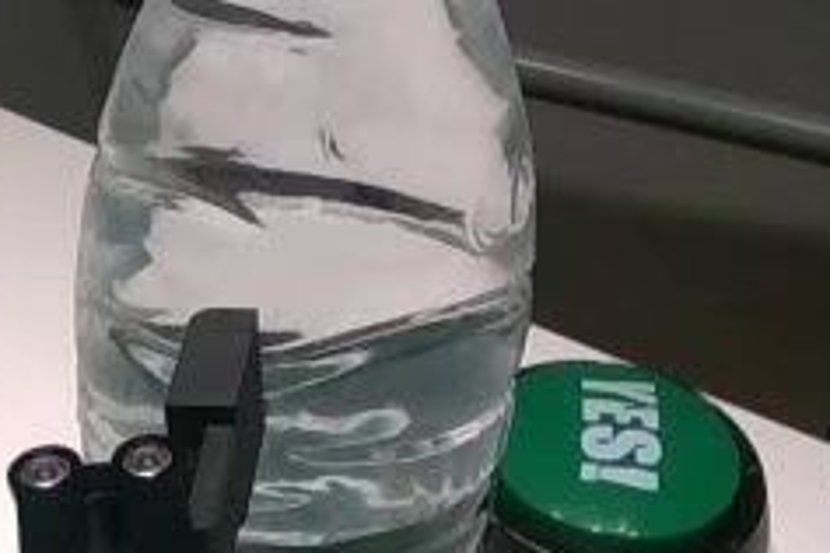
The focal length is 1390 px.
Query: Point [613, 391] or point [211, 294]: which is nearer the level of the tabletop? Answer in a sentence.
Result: It's point [613, 391].
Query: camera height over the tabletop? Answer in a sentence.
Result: It's 25.3 centimeters up.
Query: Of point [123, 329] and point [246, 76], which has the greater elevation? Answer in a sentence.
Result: It's point [246, 76].
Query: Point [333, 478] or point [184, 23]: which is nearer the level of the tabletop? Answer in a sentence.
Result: Point [333, 478] is lower.
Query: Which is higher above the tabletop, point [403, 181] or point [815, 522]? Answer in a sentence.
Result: Point [403, 181] is higher.
